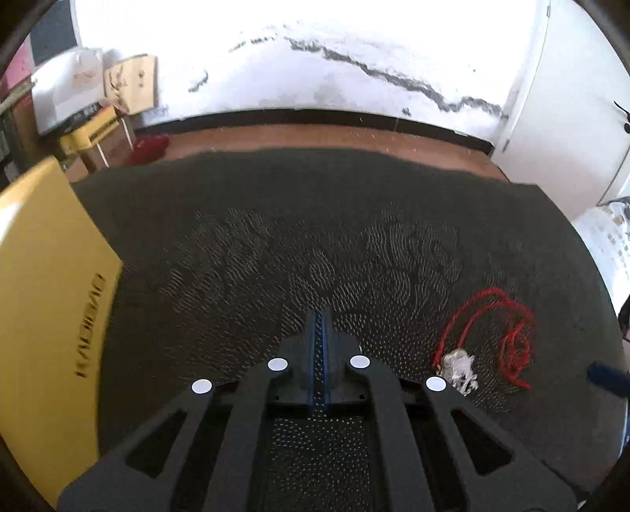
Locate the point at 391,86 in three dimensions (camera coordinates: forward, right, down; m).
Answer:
(1.088, 0.431, -0.961)

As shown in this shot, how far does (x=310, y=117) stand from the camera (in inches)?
48.55

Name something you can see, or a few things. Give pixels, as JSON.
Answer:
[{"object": "yellow box", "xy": [47, 315]}]

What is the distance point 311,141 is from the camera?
1149 millimetres

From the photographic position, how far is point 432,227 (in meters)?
0.21

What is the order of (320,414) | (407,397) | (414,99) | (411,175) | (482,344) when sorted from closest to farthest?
(407,397) → (320,414) → (482,344) → (411,175) → (414,99)

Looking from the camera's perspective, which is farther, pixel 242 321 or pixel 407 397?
pixel 242 321

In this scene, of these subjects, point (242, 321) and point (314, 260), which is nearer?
point (242, 321)

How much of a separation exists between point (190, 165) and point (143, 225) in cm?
9.8

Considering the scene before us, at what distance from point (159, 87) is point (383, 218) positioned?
1525 millimetres

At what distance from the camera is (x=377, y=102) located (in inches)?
46.04

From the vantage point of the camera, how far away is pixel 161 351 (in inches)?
4.97

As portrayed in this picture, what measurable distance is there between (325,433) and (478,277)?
6.88 inches

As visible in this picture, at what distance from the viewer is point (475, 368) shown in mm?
132

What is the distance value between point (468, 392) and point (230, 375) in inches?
6.08

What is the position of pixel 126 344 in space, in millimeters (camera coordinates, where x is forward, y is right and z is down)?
(123, -134, 63)

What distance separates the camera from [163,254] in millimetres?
170

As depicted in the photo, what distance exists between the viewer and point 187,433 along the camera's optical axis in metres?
0.04
